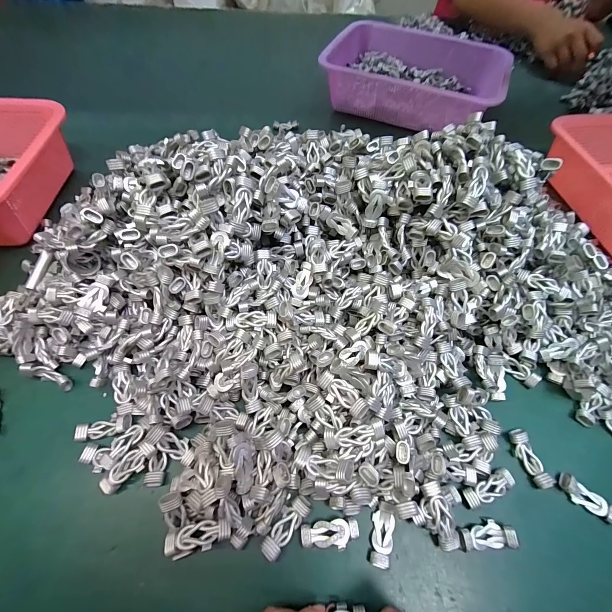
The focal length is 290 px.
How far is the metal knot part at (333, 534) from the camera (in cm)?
22.1
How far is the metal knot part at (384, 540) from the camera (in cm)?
22.1
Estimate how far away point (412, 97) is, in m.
0.498
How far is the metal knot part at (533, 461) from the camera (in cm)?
25.0
